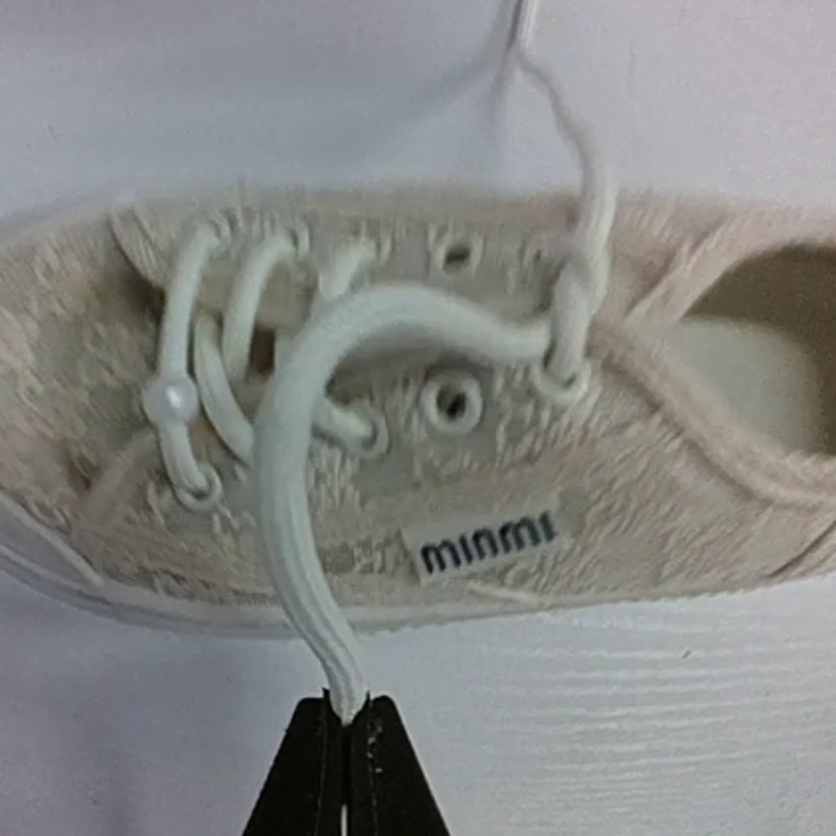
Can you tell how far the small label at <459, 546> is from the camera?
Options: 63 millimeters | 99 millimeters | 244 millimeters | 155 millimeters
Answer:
99 millimeters
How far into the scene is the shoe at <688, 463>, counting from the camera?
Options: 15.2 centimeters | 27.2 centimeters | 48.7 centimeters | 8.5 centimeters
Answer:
8.5 centimeters
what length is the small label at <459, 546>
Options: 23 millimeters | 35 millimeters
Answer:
23 millimeters
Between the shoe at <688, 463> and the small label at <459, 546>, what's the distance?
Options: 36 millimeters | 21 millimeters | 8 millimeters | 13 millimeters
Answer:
36 millimeters
